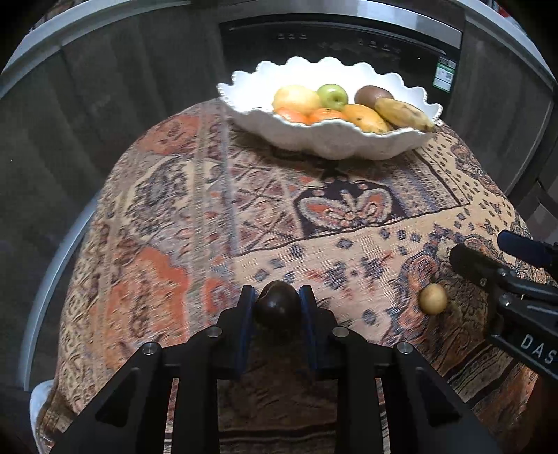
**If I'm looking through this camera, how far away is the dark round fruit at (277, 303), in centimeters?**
10.7cm

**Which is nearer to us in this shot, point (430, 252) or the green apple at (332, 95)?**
Point (430, 252)

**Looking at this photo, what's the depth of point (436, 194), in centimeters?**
18.2cm

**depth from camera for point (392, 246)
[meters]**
0.155m

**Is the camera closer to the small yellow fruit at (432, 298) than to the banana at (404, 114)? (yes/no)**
Yes

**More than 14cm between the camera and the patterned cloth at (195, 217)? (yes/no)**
Yes

